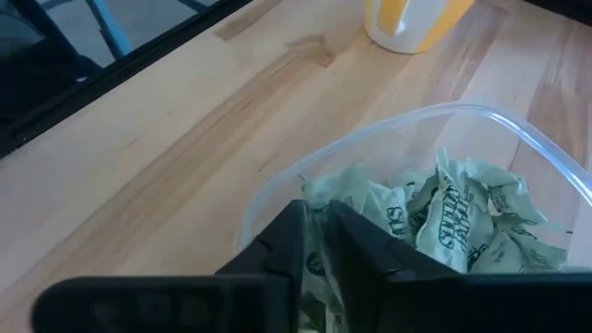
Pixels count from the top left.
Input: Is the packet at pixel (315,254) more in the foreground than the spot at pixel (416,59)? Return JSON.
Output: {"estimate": true}
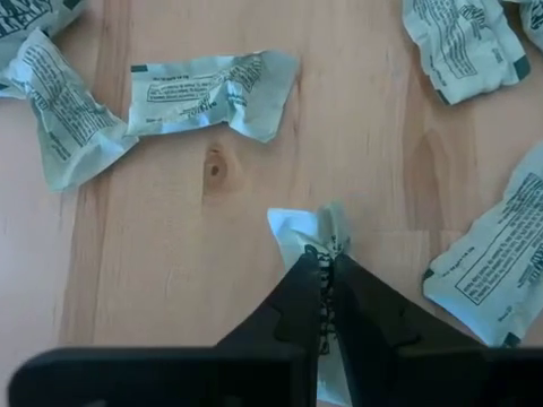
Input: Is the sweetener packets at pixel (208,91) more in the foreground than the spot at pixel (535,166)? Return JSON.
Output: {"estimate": false}
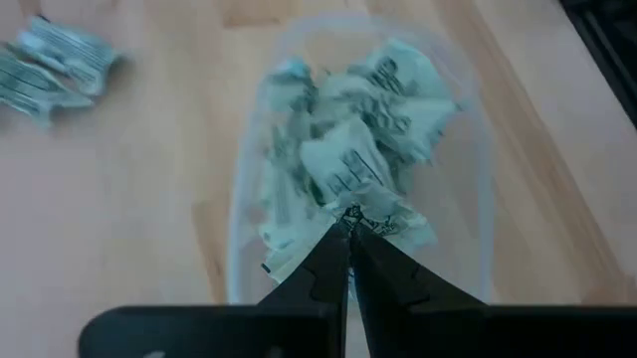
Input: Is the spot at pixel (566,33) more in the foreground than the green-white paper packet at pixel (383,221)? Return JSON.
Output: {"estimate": false}
